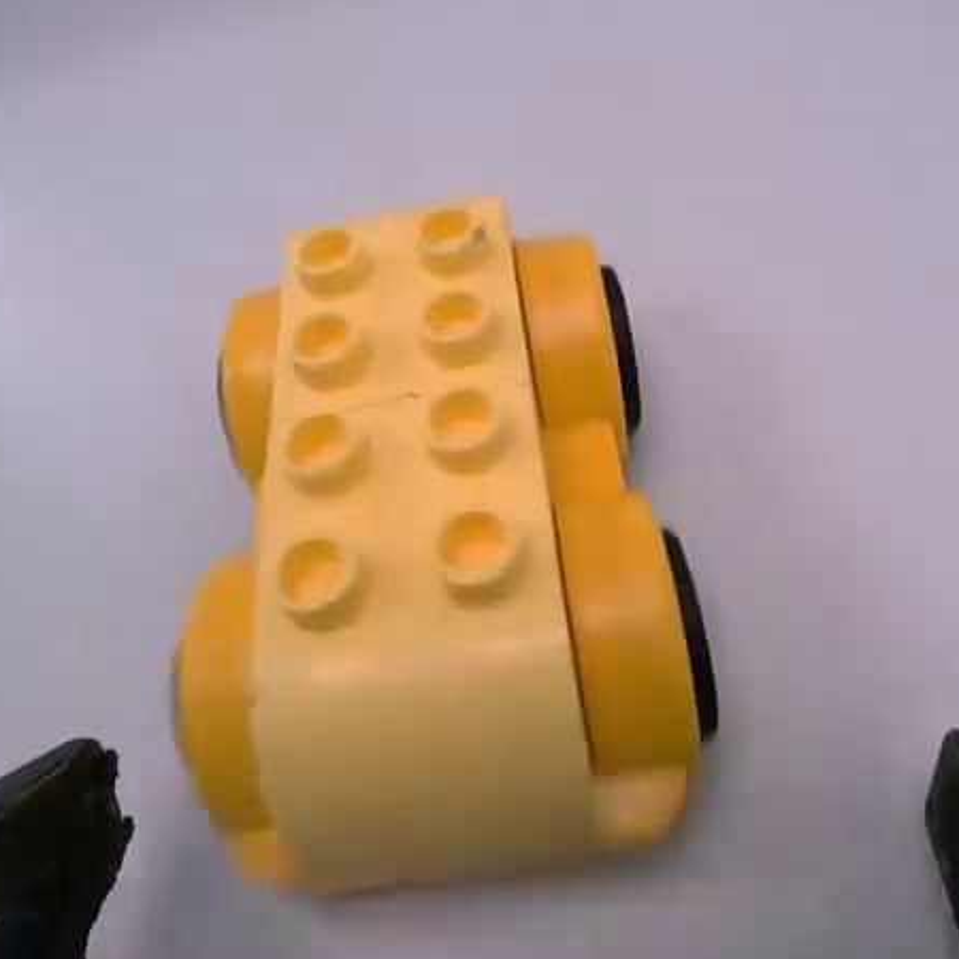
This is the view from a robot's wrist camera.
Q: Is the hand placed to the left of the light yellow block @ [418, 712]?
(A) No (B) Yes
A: A
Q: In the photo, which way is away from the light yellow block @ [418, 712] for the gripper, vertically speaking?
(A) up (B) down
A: B
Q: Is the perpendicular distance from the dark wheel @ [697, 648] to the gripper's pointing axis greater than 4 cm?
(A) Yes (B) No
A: B
